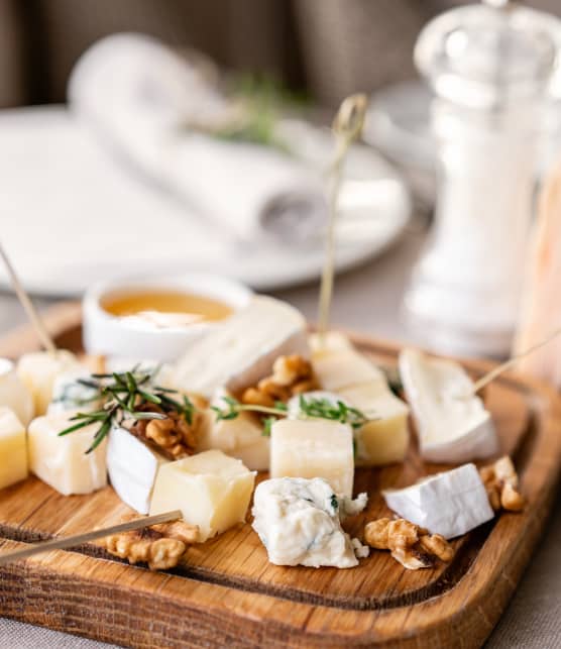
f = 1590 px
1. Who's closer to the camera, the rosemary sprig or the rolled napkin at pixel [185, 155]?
the rosemary sprig
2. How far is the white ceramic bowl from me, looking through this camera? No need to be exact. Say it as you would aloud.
sixty-three centimetres
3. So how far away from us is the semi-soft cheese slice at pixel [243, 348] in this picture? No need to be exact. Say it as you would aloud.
sixty-one centimetres
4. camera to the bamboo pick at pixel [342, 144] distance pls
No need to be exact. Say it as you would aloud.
sixty-two centimetres
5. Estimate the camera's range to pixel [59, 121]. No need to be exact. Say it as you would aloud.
one hundred one centimetres
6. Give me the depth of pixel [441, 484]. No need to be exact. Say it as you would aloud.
fifty-five centimetres
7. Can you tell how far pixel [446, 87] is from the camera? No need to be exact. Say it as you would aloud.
seventy centimetres
